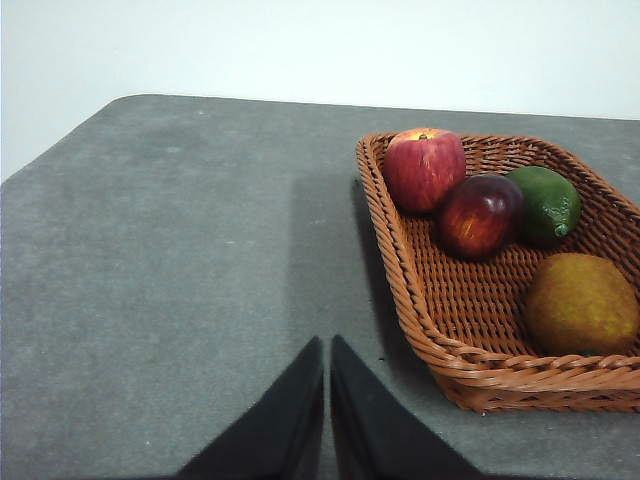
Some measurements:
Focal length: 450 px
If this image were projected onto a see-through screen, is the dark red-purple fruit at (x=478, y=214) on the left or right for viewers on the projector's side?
right

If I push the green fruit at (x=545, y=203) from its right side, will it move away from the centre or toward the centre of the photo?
toward the centre

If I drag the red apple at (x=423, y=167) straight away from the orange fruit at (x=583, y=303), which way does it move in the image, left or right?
left

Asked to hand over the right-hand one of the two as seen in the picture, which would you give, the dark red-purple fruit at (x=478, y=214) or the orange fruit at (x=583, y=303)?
the orange fruit

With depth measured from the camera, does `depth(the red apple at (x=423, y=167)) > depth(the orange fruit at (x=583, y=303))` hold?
yes

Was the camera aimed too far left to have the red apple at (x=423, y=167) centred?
yes

